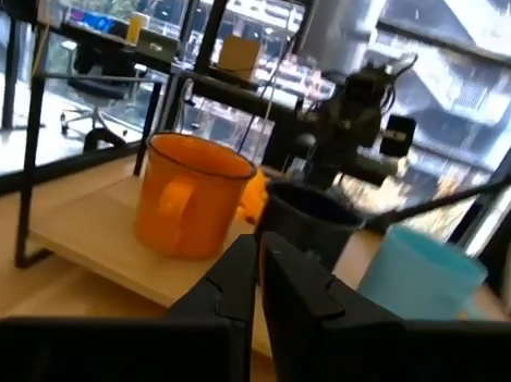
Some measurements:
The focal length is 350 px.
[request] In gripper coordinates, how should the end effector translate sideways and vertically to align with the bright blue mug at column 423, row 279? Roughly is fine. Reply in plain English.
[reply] Go 152 mm right and 113 mm down.
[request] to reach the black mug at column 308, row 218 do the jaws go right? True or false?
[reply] true
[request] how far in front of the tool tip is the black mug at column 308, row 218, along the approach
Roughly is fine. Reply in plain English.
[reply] Around 178 mm forward.
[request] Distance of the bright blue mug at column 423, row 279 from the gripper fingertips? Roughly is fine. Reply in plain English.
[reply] 243 mm in a straight line.
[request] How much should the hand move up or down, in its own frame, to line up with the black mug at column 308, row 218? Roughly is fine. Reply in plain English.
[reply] Move 70 mm down.
